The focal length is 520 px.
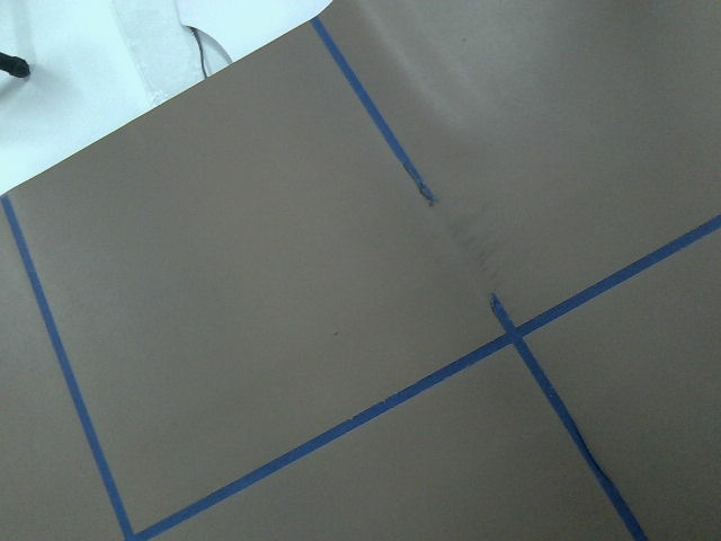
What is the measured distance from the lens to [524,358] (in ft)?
1.49

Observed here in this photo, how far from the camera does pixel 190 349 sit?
0.49 meters

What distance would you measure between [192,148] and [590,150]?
15.30 inches

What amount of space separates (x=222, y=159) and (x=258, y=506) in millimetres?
331

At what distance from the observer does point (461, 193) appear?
1.614ft

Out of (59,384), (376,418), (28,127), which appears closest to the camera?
(376,418)

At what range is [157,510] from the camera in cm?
47.0

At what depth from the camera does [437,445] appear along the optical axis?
0.45 metres

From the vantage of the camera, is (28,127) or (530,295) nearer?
(530,295)

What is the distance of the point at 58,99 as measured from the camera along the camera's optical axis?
24.00 inches

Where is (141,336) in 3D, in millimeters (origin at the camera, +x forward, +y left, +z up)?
(502, 210, -60)

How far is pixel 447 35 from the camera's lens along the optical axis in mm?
523

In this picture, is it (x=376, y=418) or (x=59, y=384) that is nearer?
(x=376, y=418)

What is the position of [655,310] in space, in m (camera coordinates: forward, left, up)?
(0.451, -0.253, -0.032)

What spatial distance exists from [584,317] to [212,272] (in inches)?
13.54

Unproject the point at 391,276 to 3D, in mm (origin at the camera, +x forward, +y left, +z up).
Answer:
(484, -28, -3)

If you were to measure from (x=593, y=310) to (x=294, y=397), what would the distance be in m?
0.28

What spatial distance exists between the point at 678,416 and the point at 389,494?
0.820 feet

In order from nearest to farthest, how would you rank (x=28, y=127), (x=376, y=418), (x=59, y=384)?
(x=376, y=418)
(x=59, y=384)
(x=28, y=127)

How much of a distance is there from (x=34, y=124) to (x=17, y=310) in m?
0.23

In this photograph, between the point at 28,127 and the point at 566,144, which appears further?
the point at 28,127

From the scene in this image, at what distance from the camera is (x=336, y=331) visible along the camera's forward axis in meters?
0.48

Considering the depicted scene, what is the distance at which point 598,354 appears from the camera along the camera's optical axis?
17.70 inches
